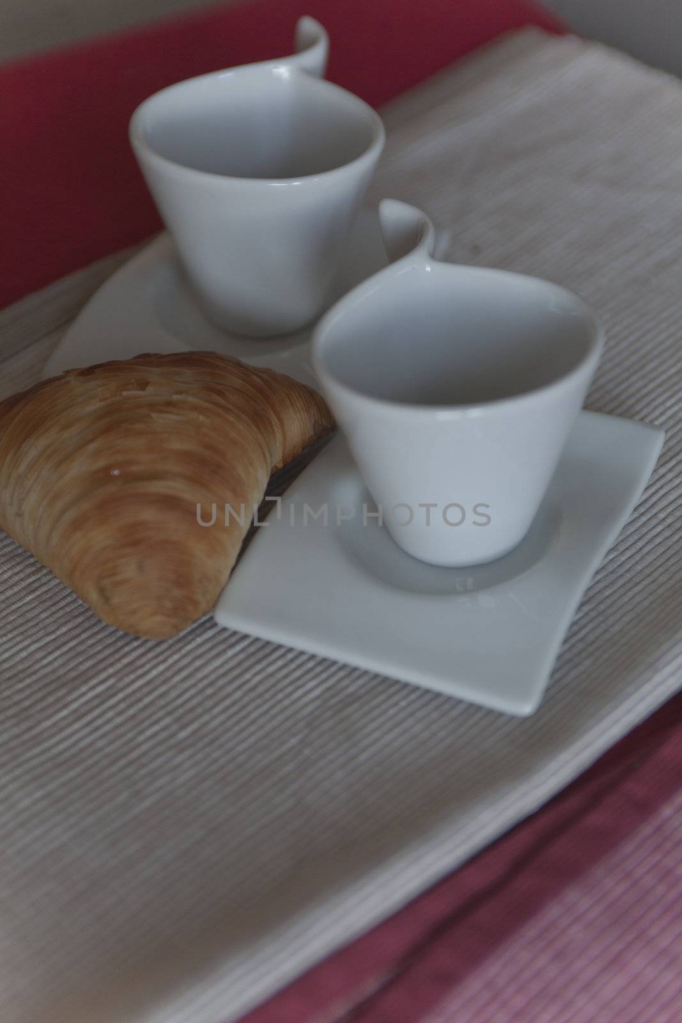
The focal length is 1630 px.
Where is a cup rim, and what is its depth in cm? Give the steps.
Pixel: (453, 407)
Edges: (312, 358), (603, 346)
Size in pixels = sqrt((603 - 312)^2 + (358 - 346)^2) = 291 px
Actual size: about 6.8 cm
Depth = focal length * actual size / size in pixels = 1630 * 6.8 / 291 = 38.1 cm
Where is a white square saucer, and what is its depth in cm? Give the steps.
Pixel: (439, 603)
Edges: (218, 621), (617, 535)
Size in pixels = sqrt((617 - 218)^2 + (621 - 535)^2) = 408 px
Actual size: about 10.3 cm
Depth = focal length * actual size / size in pixels = 1630 * 10.3 / 408 = 41.1 cm
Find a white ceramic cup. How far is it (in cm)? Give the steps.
Pixel: (454, 391)
Edges: (417, 210), (479, 562)
Size in pixels = sqrt((479 - 417)^2 + (562 - 210)^2) = 357 px
Actual size: about 9.0 cm
Depth = focal length * actual size / size in pixels = 1630 * 9.0 / 357 = 41.1 cm
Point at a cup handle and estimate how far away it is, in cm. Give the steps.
Pixel: (406, 231)
Edges: (385, 199), (426, 261)
Size in pixels = sqrt((426 - 385)^2 + (261 - 199)^2) = 74 px
Actual size: about 2.0 cm
Depth = focal length * actual size / size in pixels = 1630 * 2.0 / 74 = 44.1 cm
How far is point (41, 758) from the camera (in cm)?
40.3
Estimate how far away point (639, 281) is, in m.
0.534
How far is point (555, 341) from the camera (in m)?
0.410
